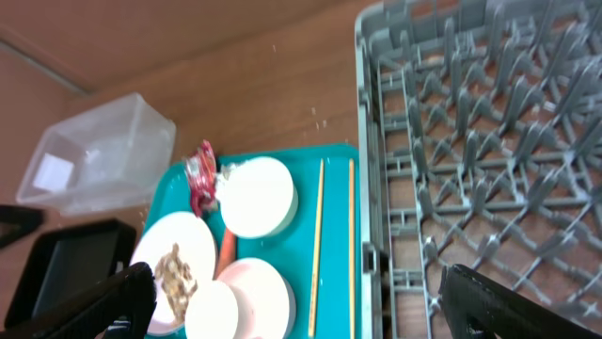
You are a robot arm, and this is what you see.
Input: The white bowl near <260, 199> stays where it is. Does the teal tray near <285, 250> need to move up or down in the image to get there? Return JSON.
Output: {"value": "up"}
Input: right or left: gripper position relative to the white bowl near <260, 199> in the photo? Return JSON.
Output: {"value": "right"}
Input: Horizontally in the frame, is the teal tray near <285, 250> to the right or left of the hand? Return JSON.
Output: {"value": "left"}
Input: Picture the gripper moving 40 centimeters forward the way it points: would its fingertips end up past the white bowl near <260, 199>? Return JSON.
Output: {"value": true}
